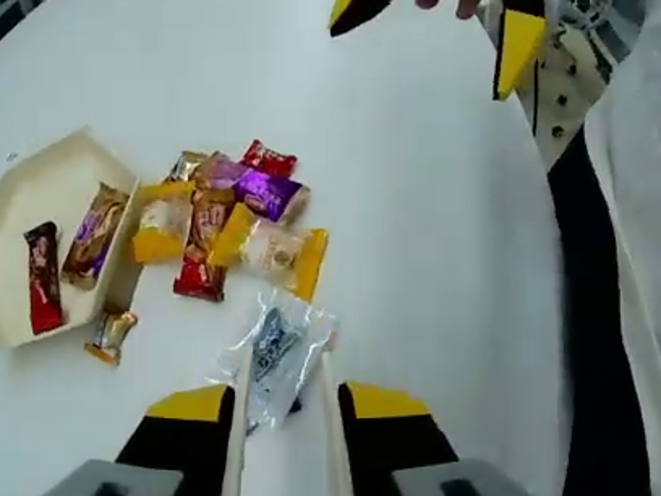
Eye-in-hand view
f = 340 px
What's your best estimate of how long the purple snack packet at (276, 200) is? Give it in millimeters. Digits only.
52

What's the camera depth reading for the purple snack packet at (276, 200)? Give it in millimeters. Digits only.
245

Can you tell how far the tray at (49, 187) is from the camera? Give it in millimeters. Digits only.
286

